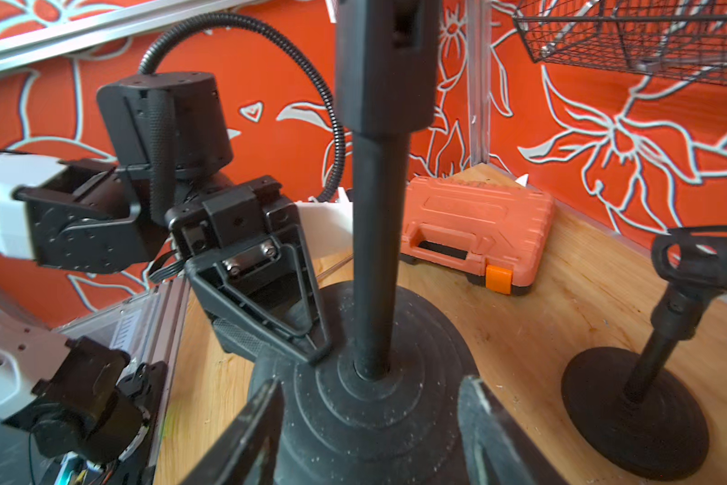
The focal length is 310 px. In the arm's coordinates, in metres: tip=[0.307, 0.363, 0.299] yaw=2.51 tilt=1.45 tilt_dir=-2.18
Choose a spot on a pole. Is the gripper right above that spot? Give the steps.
Pole: at (378, 238)
Spot straight below the gripper: (393, 452)
Error right in the picture ≈ 0.008 m (measured parallel to the ground, though from here the point appears left of the landing spot)
Error up in the picture ≈ 0.021 m
Picture right, in the arm's axes = (cos(yaw), sin(yaw)) = (cos(2.51), sin(2.51)) = (-0.807, 0.590)
Picture up, in the arm's axes = (-sin(yaw), cos(yaw)) = (-0.590, -0.807)
Move = error right × picture right + error up × picture up = 0.008 × (-0.807, 0.590) + 0.021 × (-0.590, -0.807) = (-0.019, -0.012) m
Goal = tip + move = (0.307, 0.363) + (-0.019, -0.012) = (0.288, 0.351) m
Distance to move = √((-0.019)² + (-0.012)²) = 0.022 m
Lined up (within 0.02 m)? 0.022 ≥ 0.02, so no
